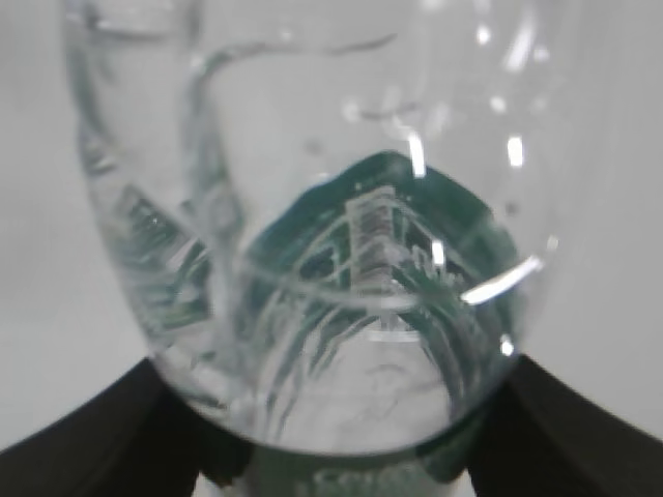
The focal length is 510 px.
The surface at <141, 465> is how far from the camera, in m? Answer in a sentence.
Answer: From where the picture was taken, the surface at <141, 465> is about 0.075 metres away.
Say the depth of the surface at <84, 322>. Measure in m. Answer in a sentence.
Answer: The depth of the surface at <84, 322> is 0.281 metres.
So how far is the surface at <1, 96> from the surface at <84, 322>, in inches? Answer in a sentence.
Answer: The distance from the surface at <1, 96> to the surface at <84, 322> is 5.0 inches.
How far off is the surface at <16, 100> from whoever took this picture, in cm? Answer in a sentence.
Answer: The distance from the camera to the surface at <16, 100> is 21.4 centimetres.
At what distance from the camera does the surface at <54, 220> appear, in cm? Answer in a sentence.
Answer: From the lens, the surface at <54, 220> is about 24.6 centimetres away.
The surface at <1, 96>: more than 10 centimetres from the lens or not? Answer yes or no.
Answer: Yes
